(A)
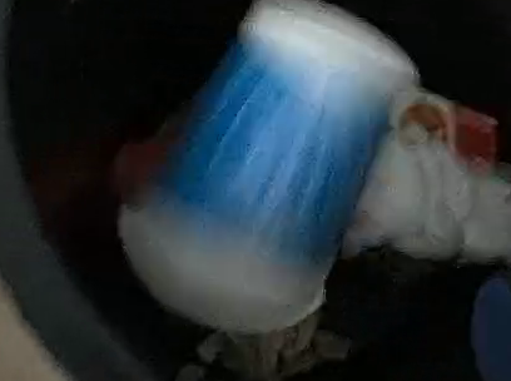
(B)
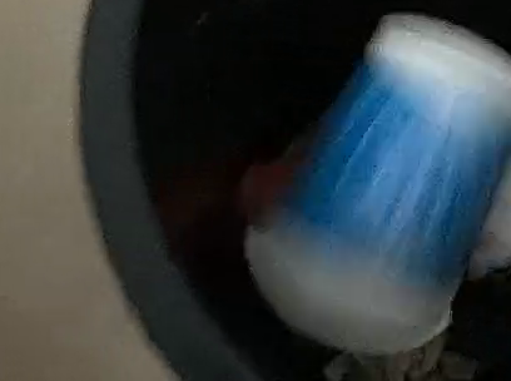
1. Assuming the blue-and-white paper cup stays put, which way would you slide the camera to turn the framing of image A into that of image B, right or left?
Left.
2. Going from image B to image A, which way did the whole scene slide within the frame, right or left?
Left.
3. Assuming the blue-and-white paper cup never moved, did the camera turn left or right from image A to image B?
Left.
